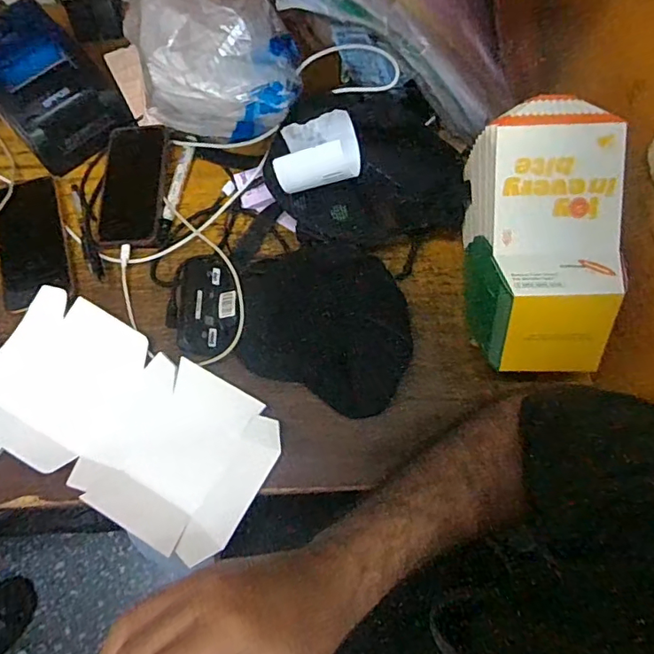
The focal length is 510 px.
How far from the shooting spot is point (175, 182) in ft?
2.118

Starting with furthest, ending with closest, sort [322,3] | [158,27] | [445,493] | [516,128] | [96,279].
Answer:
[96,279] > [322,3] > [158,27] > [516,128] > [445,493]

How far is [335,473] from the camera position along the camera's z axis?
0.540m

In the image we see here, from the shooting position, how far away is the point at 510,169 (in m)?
0.443

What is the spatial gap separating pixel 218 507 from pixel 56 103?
50.8 centimetres

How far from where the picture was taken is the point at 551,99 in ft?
1.450

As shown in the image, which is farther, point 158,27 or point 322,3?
point 322,3

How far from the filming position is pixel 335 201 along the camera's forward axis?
0.585 metres

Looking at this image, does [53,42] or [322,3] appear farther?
[53,42]

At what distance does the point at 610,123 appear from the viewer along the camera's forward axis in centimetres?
43.2

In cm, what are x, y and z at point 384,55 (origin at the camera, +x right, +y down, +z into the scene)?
(6.4, -30.2, 57.2)

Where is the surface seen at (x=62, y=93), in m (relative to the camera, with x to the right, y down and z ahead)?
(-0.319, -0.282, 0.622)

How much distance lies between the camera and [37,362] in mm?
561

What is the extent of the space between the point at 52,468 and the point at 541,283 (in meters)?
0.499

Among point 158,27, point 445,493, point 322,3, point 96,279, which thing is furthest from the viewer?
point 96,279

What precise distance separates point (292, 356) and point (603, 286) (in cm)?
31.3

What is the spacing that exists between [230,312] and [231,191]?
0.564 ft

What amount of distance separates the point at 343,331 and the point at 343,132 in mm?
219

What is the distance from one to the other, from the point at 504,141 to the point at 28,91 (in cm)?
55.6

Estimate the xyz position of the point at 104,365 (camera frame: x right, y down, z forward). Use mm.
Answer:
(-246, 43, 568)

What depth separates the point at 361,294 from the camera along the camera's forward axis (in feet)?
1.921

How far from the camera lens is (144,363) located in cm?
57.1

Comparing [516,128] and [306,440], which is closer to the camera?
[516,128]
